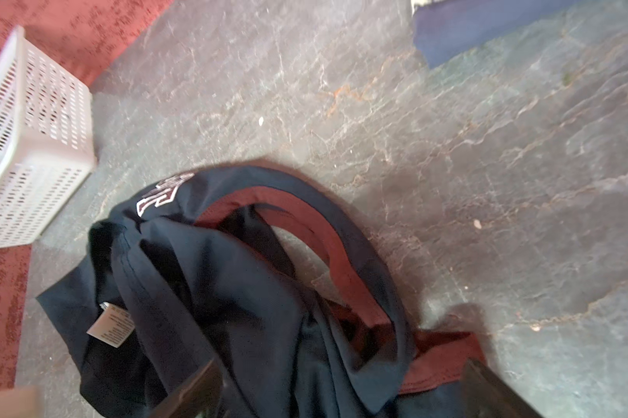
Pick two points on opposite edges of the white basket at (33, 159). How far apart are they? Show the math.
Actual span ~ 34.4 cm
Edge pixels: (32, 45), (32, 241)
Span in the image = 241 - 45 = 196 px
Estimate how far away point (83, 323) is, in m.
0.285
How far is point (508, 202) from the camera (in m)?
0.168
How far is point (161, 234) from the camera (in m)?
0.254
